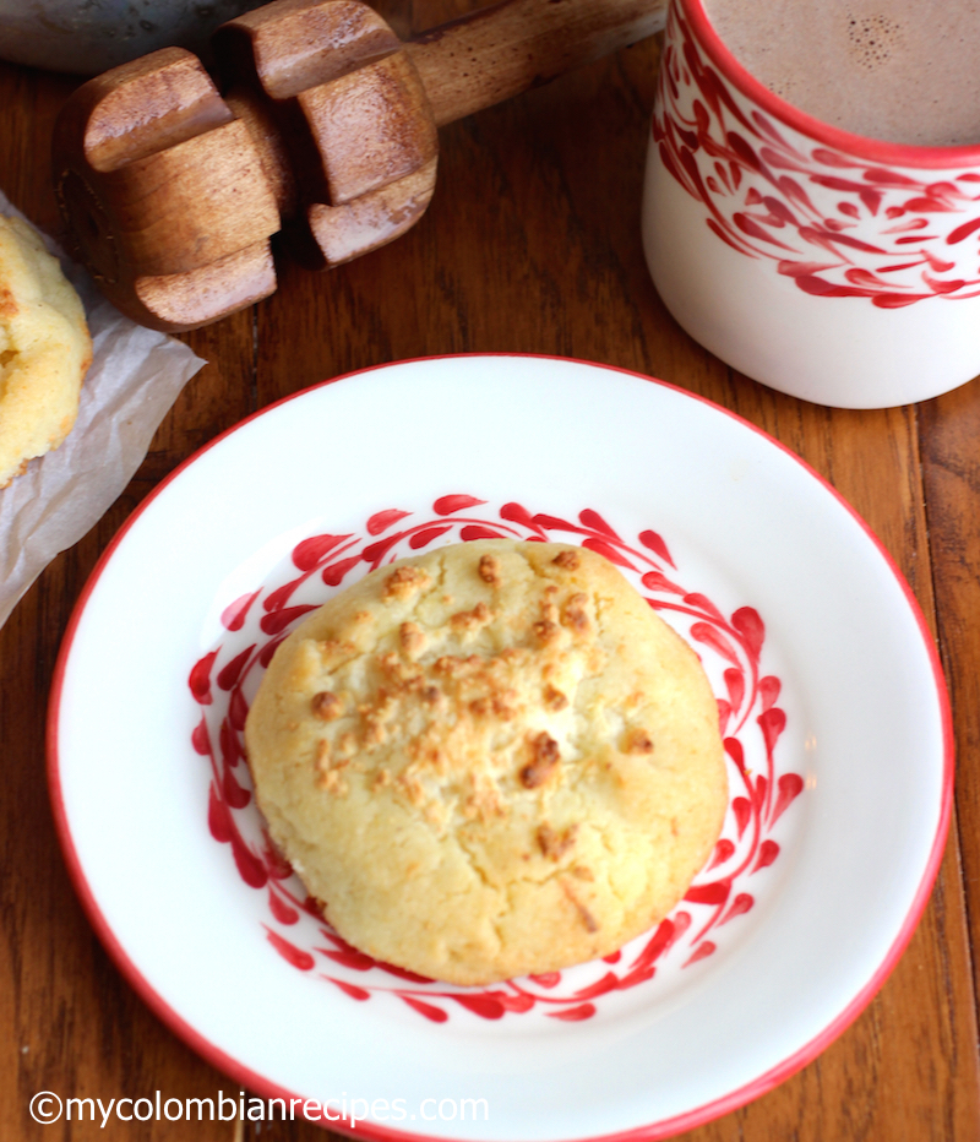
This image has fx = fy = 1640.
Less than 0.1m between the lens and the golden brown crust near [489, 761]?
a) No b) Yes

a)

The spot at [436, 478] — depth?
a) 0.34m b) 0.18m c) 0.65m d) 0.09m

a)

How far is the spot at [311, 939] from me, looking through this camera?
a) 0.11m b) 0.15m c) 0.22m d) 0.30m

d)

